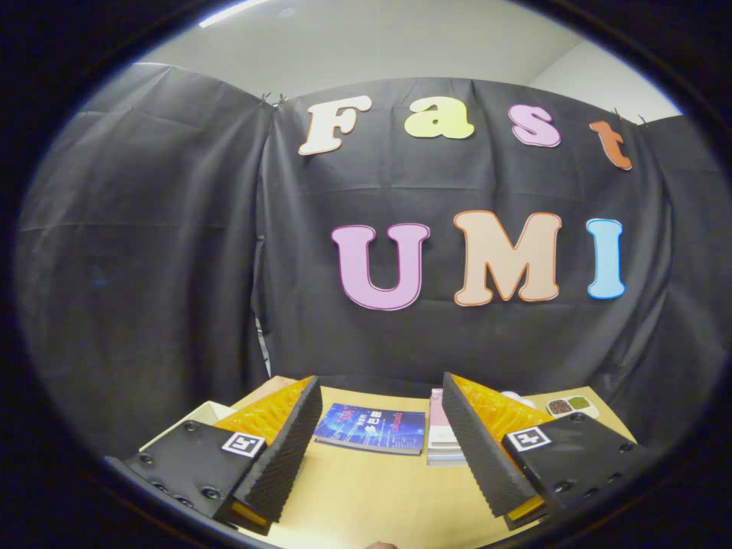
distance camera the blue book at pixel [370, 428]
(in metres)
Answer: About 0.493m.
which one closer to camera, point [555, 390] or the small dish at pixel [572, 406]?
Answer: Pretty sure it's the small dish at pixel [572, 406].
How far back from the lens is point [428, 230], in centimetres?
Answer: I'd estimate 74.9cm.
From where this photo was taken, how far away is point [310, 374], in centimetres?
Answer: Point [310, 374] sits about 91.1cm away.
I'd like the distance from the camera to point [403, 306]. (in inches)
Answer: Close to 31.1in.
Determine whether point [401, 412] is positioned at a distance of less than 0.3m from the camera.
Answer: no
